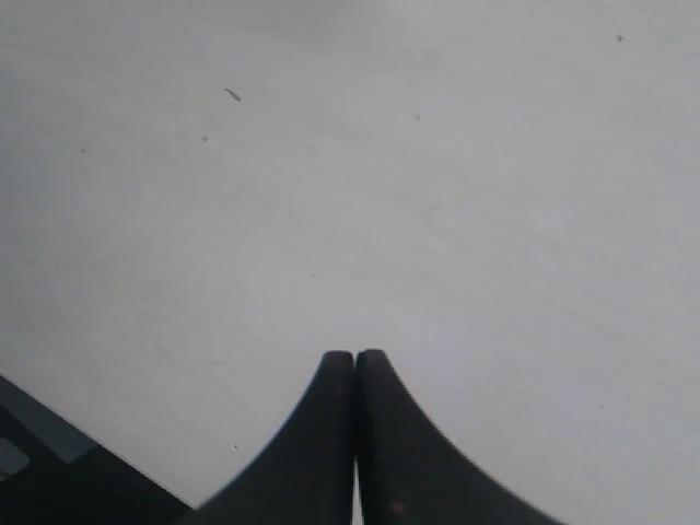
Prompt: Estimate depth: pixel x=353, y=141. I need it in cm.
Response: About 30.7 centimetres.

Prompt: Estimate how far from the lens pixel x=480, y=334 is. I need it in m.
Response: About 0.270 metres.

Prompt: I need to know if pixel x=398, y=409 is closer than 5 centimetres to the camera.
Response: No.

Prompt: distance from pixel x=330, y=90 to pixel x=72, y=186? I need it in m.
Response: About 0.179 metres.

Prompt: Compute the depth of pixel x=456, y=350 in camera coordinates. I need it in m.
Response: About 0.272 metres.

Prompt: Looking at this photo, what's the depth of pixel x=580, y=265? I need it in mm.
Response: About 264 millimetres.

